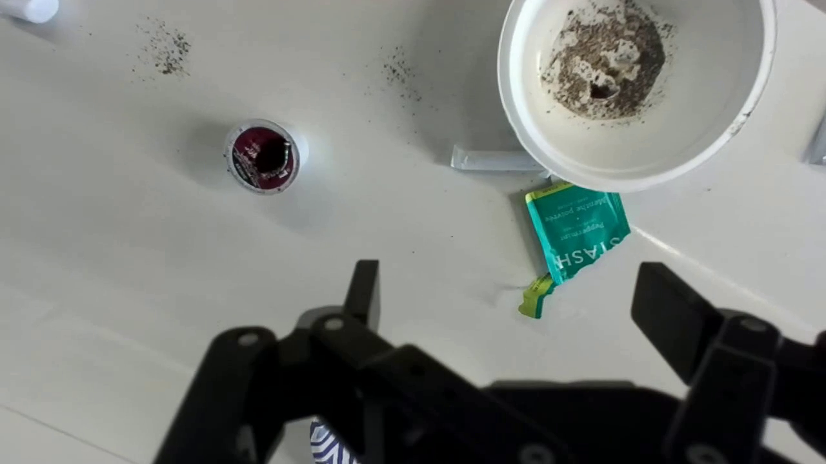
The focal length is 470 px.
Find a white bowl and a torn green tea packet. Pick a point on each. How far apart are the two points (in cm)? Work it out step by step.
White bowl: at (710, 84), depth ≈ 29.7 cm
Torn green tea packet: at (577, 226), depth ≈ 34.9 cm
Offset in the image plane ≈ 11.0 cm
Depth offset = 34.9 − 29.7 = 5.2 cm
Distance = √(offset in the image plane² + depth offset²) = √(11.0² + 5.2²) = 12.2 cm
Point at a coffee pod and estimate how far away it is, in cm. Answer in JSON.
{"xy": [262, 158], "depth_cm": 31.0}
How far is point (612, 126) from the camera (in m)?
0.331
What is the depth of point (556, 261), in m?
0.360
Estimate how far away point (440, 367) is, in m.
0.093
